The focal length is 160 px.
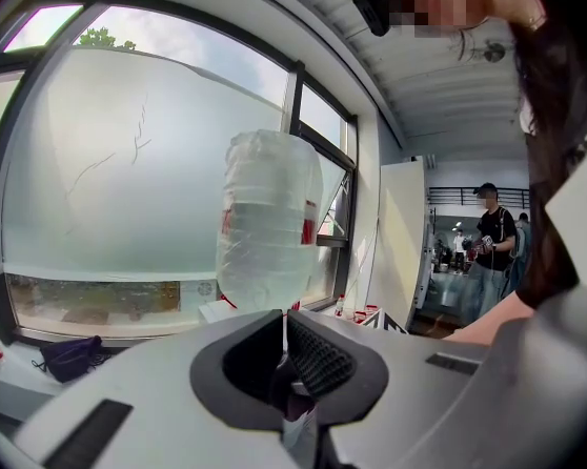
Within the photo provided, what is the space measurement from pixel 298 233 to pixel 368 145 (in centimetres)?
175.0

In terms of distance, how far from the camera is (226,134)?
780 mm

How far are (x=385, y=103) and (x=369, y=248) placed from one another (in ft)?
5.603

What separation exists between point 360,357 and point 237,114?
1.149 m

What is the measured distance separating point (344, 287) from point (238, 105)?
1841 millimetres

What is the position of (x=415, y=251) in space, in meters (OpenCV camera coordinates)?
(1.045, 0.152, 1.195)

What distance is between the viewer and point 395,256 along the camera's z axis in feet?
4.334

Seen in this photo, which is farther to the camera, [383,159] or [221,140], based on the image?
[383,159]

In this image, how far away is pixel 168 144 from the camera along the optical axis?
1.940 feet

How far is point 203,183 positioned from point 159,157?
0.860ft

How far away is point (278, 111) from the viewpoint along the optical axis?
39.21 inches

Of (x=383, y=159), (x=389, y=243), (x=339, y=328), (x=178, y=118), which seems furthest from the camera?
(x=383, y=159)

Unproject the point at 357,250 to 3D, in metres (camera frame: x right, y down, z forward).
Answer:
(0.661, 0.170, 1.599)

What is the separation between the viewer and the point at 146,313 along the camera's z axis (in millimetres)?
655

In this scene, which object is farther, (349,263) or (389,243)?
(349,263)

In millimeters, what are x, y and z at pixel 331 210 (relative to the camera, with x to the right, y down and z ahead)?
(399, -244, 1621)

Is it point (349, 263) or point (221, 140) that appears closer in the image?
point (221, 140)

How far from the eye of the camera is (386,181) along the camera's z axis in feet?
4.617

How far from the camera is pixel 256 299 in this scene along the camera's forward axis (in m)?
0.311

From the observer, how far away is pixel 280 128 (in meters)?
1.023

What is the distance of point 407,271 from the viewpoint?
122.6cm

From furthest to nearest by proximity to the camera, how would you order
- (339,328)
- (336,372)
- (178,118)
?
(178,118) > (339,328) > (336,372)

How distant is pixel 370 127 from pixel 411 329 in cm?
245.2
